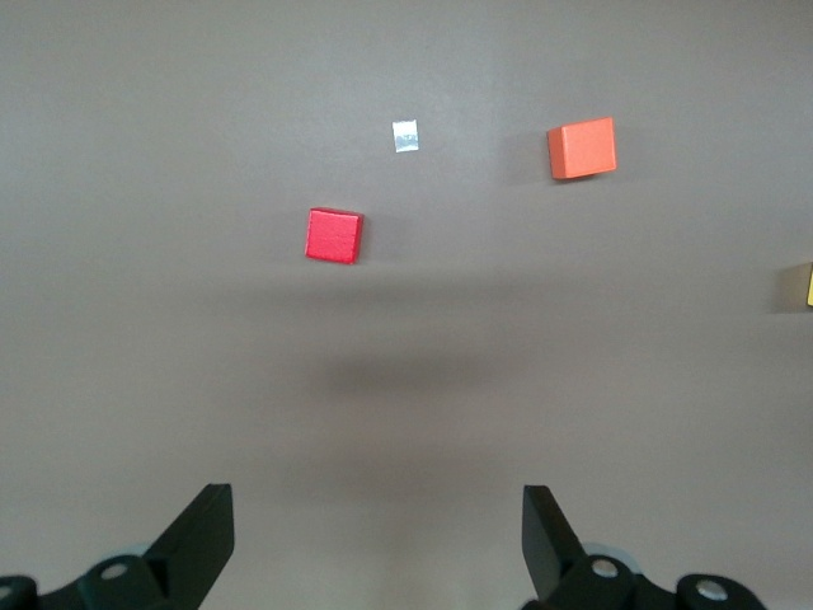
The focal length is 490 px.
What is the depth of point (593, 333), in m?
0.554
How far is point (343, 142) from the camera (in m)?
0.503
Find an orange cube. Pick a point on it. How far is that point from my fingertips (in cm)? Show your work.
Where the fingertips would meet: pixel (379, 496), depth ≈ 16.4 cm
Orange cube: pixel (583, 149), depth ≈ 46.4 cm
Ahead = object depth − fingertip depth = 46.4 − 16.4 = 30.0 cm
Right of the fingertips ≈ 17.4 cm
Down from the fingertips ≈ -21.5 cm
Straight-line distance = √(ahead² + right² + down²) = √(30.0² + 17.4² + (-21.5)²) = 40.8 cm
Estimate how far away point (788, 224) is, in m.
0.526
